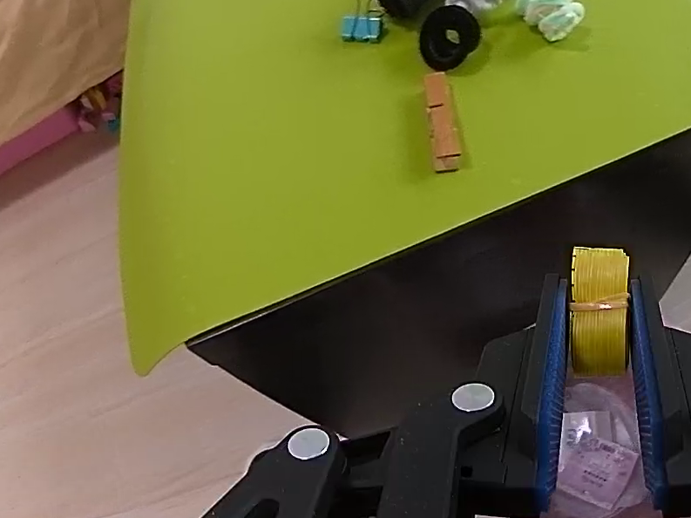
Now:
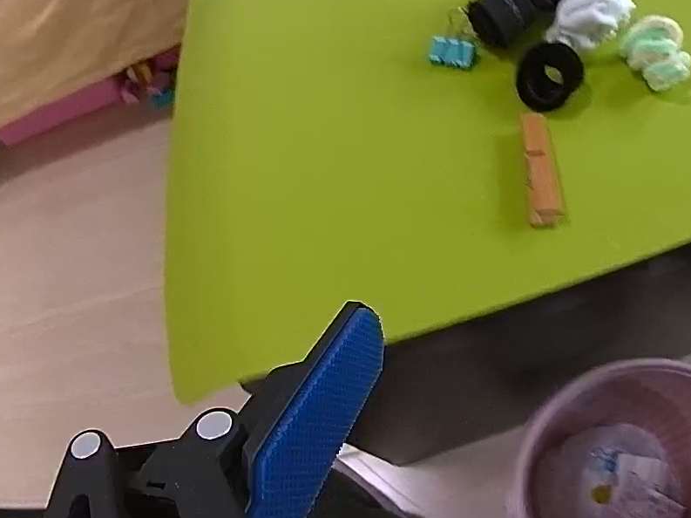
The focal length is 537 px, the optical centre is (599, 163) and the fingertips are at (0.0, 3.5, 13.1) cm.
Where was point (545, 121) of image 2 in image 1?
[447, 78]
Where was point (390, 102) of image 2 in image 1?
[308, 79]
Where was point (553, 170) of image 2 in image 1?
[453, 120]
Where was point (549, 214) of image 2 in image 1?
[450, 159]
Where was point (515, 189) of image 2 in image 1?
[421, 142]
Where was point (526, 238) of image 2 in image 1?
[431, 183]
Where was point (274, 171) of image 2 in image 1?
[209, 156]
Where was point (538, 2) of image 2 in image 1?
out of view
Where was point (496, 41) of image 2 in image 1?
[400, 12]
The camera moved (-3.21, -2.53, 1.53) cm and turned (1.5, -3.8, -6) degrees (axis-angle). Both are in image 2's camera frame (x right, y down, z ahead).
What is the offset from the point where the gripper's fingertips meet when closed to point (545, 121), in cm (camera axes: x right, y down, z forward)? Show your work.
Match in image 1: (447, 78)
Lens distortion: too large to triangulate
Estimated depth: about 27.8 cm
Right of the camera = (x - centre x) * depth / focal length = (545 - 599) * 27.8 / 537 = -2.8 cm
Down from the camera = (y - centre y) * depth / focal length = (121 - 163) * 27.8 / 537 = -2.2 cm
Offset = (right, down, depth) - fingertips = (-2.8, -2.2, 27.8) - (0.0, 3.5, 13.1) = (-2.8, -5.7, 14.7) cm
Would closing now pinch that exact spot? no
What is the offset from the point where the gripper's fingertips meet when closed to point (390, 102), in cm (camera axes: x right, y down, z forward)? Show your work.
Match in image 1: (308, 79)
Lens distortion: too large to triangulate
Estimated depth: about 28.2 cm
Right of the camera: about -11.6 cm
Down from the camera: about -3.4 cm
Offset = (right, down, depth) - fingertips = (-11.6, -3.4, 28.2) - (0.0, 3.5, 13.1) = (-11.6, -6.9, 15.1) cm
Would closing now pinch that exact spot? no
